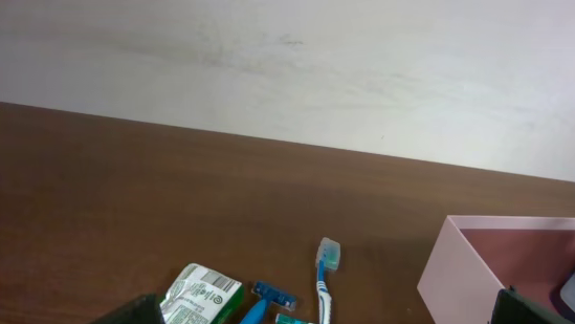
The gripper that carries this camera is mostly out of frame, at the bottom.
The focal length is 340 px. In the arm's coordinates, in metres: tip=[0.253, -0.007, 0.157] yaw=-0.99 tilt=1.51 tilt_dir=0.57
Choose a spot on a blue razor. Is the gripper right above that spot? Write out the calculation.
Blue razor: pixel (272, 295)
Spot straight below the gripper: below the picture
Error right in the picture ~ -0.026 m
Error up in the picture ~ 0.148 m
Picture right, in the arm's axes = (cos(yaw), sin(yaw)) = (cos(-0.99), sin(-0.99)) = (0.549, -0.836)
Picture up, in the arm's axes = (-sin(yaw), cos(yaw)) = (0.836, 0.549)
Move = error right * picture right + error up * picture up = -0.026 * (0.549, -0.836) + 0.148 * (0.836, 0.549) = (0.109, 0.103) m
Target = tip + move = (0.253, -0.007) + (0.109, 0.103) = (0.362, 0.096) m
Distance to move = sqrt(0.109**2 + 0.103**2) = 0.150 m
Lined up (within 0.02 m)? 0.150 >= 0.02, so no
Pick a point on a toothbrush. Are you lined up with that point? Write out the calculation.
Toothbrush: pixel (328, 253)
Spot straight below the gripper: below the picture
Error right in the picture ~ 0.022 m
Error up in the picture ~ 0.210 m
Picture right, in the arm's axes = (cos(yaw), sin(yaw)) = (cos(-0.99), sin(-0.99)) = (0.549, -0.836)
Picture up, in the arm's axes = (-sin(yaw), cos(yaw)) = (0.836, 0.549)
Move = error right * picture right + error up * picture up = 0.022 * (0.549, -0.836) + 0.210 * (0.836, 0.549) = (0.188, 0.097) m
Target = tip + move = (0.253, -0.007) + (0.188, 0.097) = (0.441, 0.090) m
Distance to move = sqrt(0.188**2 + 0.097**2) = 0.212 m
Lined up (within 0.02 m)? 0.212 >= 0.02, so no
